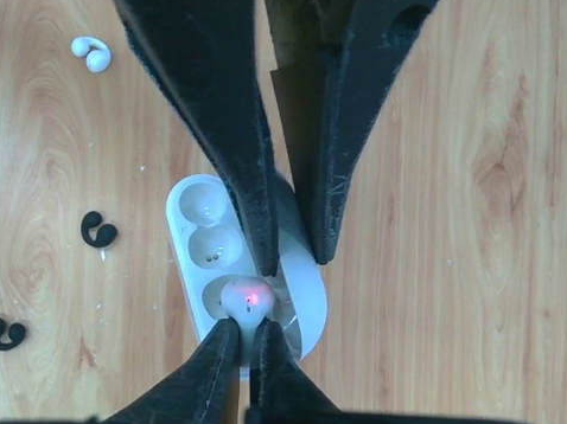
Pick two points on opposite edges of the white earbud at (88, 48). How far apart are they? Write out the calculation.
Actual span ~ 2.8 cm
Opposite edges: (78, 37), (105, 66)
Span in pixels = sqrt((105 - 78)**2 + (66 - 37)**2) = 40 px
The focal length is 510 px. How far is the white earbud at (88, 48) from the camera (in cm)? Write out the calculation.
Distance = focal length * actual span / span in pixels = 510 * 2.8 / 40 = 35.7 cm
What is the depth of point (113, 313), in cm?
37.5
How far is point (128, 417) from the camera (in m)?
0.08
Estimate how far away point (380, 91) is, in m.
0.10
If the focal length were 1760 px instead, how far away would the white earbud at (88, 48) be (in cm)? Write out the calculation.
Distance = focal length * actual span / span in pixels = 1760 * 2.8 / 40 = 123.2 cm
